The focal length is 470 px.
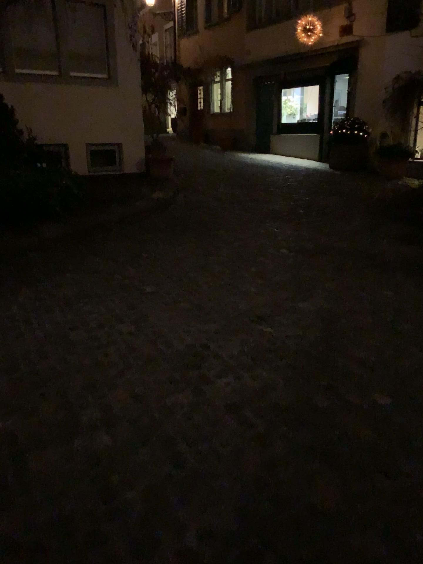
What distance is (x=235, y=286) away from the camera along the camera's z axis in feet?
12.8

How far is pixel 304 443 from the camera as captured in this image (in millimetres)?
2053

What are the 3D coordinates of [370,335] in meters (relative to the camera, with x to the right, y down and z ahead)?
(1.05, 0.39, 3.08)

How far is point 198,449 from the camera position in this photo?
2.00 meters

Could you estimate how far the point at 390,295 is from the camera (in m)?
3.74

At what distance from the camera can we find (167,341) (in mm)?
2947

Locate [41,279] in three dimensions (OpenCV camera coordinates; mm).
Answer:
(-1441, 34, 3998)

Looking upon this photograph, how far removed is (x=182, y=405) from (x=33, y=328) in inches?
52.4

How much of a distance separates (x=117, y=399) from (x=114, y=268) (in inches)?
82.3

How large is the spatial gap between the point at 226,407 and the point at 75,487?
805 millimetres

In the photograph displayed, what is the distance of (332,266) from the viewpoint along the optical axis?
4.42m

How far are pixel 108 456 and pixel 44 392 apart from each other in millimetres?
621

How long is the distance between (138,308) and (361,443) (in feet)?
6.15

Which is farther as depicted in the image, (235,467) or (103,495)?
(235,467)

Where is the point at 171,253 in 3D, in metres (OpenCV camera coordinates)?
(-0.40, -0.23, 4.80)

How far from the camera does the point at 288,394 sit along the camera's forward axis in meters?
2.41

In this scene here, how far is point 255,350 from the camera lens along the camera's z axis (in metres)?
2.85

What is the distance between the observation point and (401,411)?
7.49ft

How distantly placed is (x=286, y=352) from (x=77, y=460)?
1.39 m
